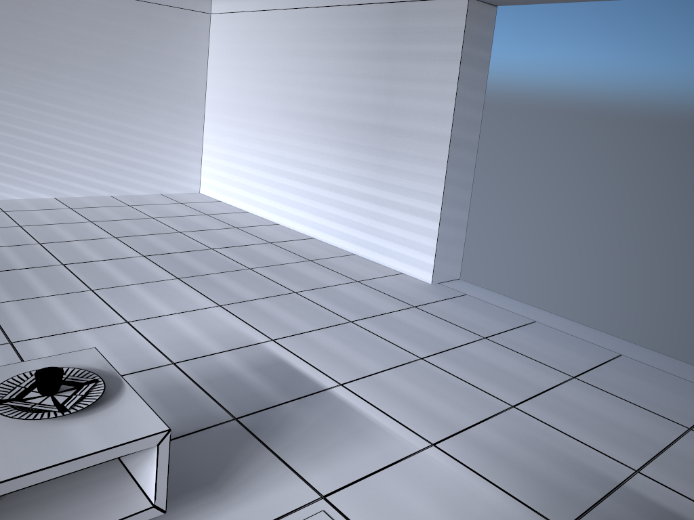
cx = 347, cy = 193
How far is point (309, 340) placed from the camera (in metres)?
3.47

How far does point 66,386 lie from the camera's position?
1928mm

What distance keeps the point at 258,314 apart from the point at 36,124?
12.9 feet

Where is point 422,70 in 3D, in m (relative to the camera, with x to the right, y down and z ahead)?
(0.60, -0.98, 4.78)

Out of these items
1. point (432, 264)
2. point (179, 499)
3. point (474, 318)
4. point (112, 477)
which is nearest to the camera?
point (112, 477)

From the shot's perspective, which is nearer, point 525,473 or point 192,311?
point 525,473

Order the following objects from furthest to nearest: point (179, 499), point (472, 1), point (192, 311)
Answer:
point (472, 1)
point (192, 311)
point (179, 499)

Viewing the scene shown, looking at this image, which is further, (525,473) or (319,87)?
(319,87)

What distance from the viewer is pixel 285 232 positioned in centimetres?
600

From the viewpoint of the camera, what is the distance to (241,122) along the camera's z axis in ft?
22.4

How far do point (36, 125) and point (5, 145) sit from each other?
36 centimetres

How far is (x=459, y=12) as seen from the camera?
14.7ft

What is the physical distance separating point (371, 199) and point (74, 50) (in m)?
3.64

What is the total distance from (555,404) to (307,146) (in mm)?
3603

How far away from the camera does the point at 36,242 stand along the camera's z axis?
190 inches

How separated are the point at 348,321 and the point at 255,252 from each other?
1.59 metres

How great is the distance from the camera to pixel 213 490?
6.93 feet

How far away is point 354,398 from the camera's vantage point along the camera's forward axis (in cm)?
286

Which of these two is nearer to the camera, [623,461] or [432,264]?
[623,461]

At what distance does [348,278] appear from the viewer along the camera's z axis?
4710 millimetres

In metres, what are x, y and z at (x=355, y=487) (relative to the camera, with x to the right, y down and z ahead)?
(0.03, 1.09, 2.21)

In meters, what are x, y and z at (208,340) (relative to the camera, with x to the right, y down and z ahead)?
(-0.77, 0.82, 3.33)

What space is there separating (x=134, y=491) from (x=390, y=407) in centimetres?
129
